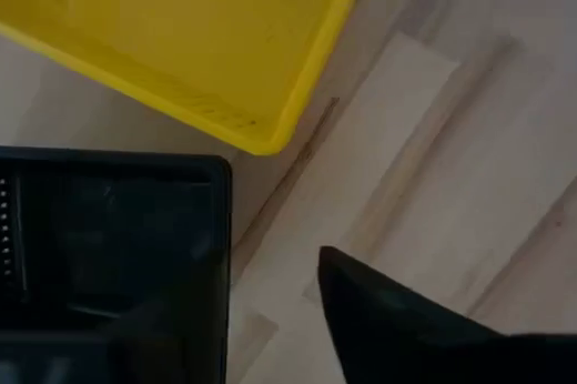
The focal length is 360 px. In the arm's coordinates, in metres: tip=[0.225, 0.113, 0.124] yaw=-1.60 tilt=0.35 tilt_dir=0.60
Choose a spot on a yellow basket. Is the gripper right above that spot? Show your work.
Yellow basket: pixel (215, 60)
Where the gripper would land: (306, 217)
Offset right in the picture ≈ -0.060 m
Offset up in the picture ≈ 0.106 m
Picture right, in the arm's axes = (cos(yaw), sin(yaw)) = (cos(-1.60), sin(-1.60)) = (-0.029, -1.000)
Picture up, in the arm's axes = (-sin(yaw), cos(yaw)) = (1.000, -0.029)
Move = offset right × picture right + offset up × picture up = -0.060 × (-0.029, -1.000) + 0.106 × (1.000, -0.029) = (0.108, 0.057) m
New position = tip + move = (0.225, 0.113) + (0.108, 0.057) = (0.333, 0.170) m
Distance to move = √(0.108² + 0.057²) = 0.122 m
Lined up (within 0.02 m)? 0.122 ≥ 0.02, so no
